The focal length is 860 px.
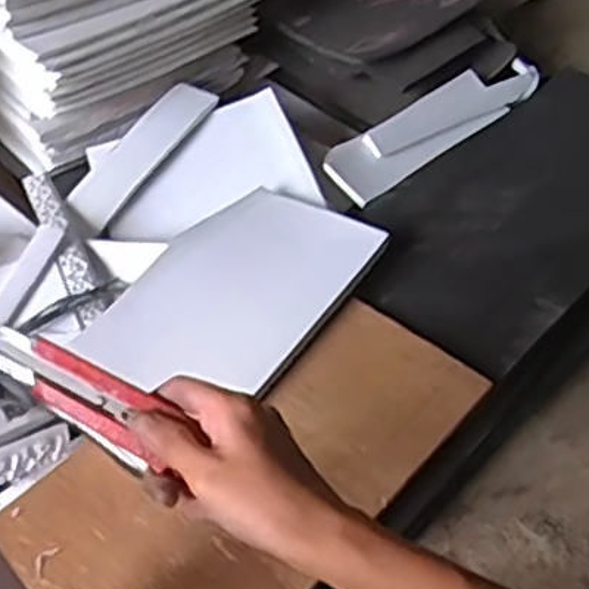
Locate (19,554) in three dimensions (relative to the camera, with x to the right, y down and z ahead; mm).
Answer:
(-200, 189, 682)

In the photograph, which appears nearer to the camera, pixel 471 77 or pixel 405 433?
pixel 405 433

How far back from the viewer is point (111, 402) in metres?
0.457

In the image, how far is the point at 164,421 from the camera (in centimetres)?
43.9

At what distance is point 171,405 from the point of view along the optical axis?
0.448 m

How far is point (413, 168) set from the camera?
98.1cm

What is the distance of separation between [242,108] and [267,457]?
67.8cm

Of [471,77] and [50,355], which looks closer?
[50,355]

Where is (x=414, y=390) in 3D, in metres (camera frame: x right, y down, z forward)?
(0.106, 0.084, 0.760)

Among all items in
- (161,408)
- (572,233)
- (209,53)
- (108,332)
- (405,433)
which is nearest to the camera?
(161,408)

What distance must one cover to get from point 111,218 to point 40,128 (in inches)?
5.41

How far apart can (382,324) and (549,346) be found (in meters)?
0.199

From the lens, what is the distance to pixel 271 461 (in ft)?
1.342

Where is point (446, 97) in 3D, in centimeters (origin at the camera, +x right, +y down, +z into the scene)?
(19.0, -24.5, 104.3)

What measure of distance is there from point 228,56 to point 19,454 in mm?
585

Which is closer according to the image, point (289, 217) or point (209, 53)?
point (289, 217)

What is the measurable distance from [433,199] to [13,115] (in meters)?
0.499

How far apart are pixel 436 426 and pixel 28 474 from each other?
0.330 meters

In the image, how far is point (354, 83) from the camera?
1.080m

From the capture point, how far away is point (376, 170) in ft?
3.128

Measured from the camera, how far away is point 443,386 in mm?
755

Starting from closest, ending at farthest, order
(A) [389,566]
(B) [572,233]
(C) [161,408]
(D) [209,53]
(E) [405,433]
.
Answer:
1. (A) [389,566]
2. (C) [161,408]
3. (E) [405,433]
4. (B) [572,233]
5. (D) [209,53]

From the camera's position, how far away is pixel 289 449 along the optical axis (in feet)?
1.421
